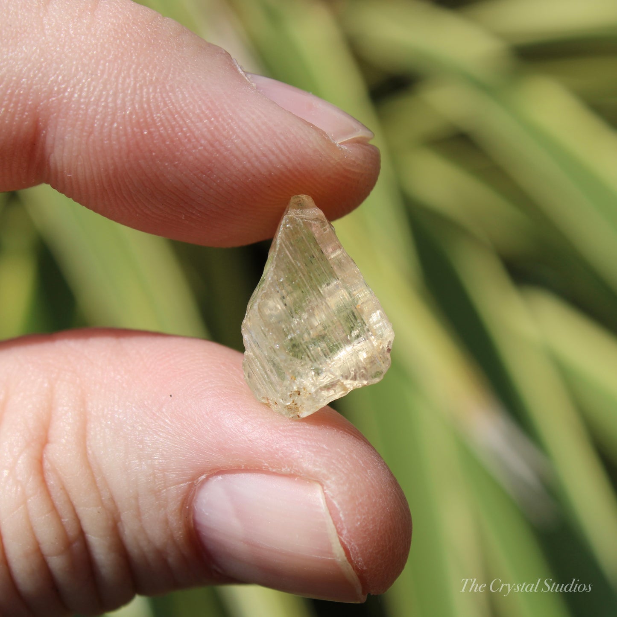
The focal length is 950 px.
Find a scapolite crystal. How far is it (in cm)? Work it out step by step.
Location: (312, 319)
Opposite edges: (308, 197), (314, 411)
Size in the image = sqrt((314 - 308)**2 + (411 - 197)**2) = 214 px
Actual size ~ 1.8 cm
Depth = focal length * actual size / size in the image = 950 * 1.8 / 214 = 8.0 cm
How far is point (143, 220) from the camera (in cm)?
8.4
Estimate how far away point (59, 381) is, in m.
0.079
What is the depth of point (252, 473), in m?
0.075
